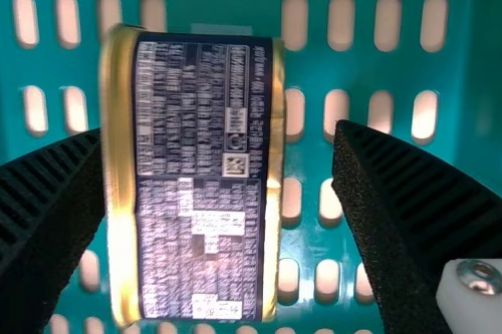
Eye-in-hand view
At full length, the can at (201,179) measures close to 8.9 cm.
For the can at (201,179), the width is 5.1 cm.
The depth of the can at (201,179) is 11.4 cm.
